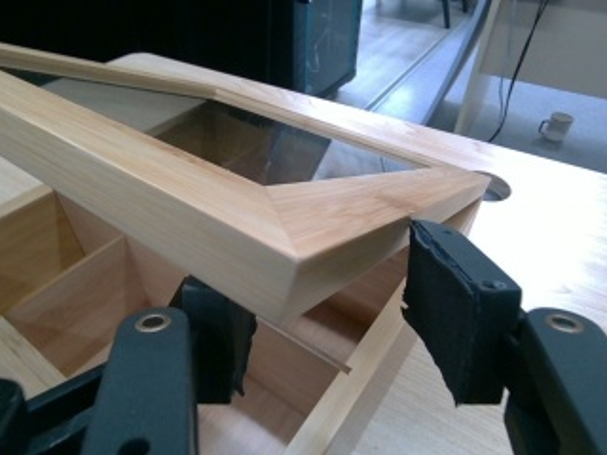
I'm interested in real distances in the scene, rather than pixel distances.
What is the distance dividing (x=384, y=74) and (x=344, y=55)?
0.446m

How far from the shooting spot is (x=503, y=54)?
4.572 ft

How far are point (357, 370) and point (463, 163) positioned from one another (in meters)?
0.312

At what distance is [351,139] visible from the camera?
289 millimetres

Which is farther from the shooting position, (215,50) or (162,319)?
(215,50)

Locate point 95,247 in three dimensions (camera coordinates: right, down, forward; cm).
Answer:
(-13.5, 1.3, 26.6)

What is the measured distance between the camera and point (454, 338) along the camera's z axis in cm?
7.7

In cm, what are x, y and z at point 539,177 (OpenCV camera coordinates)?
(22.9, -4.9, 40.1)

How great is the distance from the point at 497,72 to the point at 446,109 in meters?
0.458

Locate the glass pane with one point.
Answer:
(264, 143)

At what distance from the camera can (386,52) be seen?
8.210 ft

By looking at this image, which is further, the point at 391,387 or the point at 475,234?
the point at 475,234

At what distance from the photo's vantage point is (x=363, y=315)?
0.847 ft

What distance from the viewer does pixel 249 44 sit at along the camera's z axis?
4.598 feet

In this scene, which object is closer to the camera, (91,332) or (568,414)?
(568,414)

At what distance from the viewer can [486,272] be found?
75 mm

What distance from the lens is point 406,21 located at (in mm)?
2990

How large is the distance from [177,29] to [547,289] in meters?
1.398
